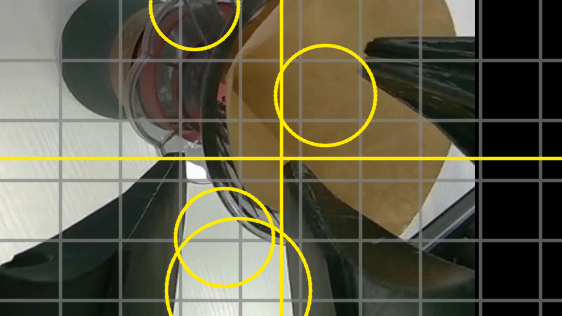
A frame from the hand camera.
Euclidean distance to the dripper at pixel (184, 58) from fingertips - 6.7 cm
